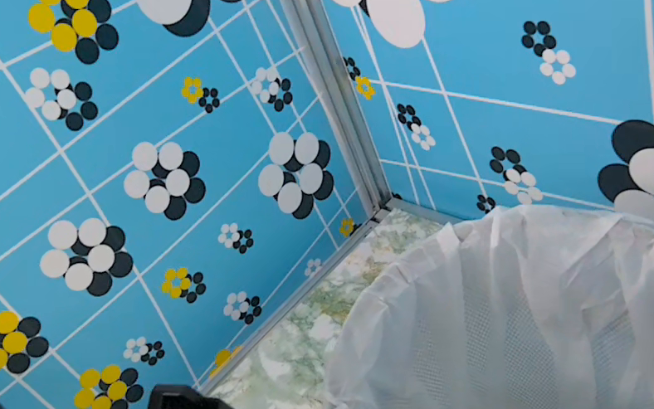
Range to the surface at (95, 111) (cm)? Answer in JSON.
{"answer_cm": 66.7}
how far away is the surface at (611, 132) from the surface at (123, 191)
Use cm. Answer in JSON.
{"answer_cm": 56.6}
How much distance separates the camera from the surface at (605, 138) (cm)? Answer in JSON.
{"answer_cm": 63.4}
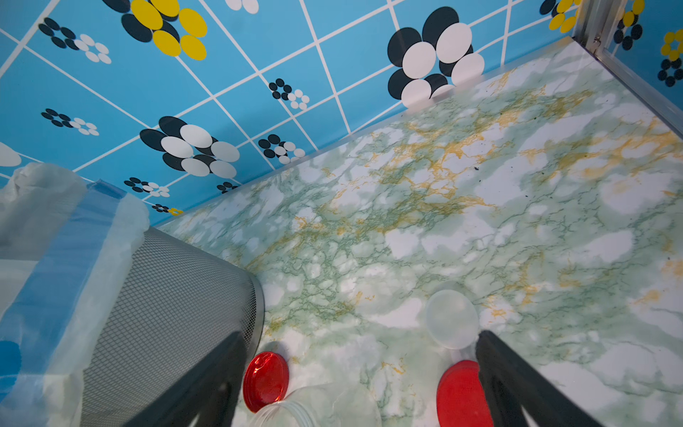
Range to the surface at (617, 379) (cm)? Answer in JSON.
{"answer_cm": 19.8}
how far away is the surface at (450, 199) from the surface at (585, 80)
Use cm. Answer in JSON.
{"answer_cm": 24.1}
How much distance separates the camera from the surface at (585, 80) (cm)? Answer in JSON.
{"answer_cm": 32.8}
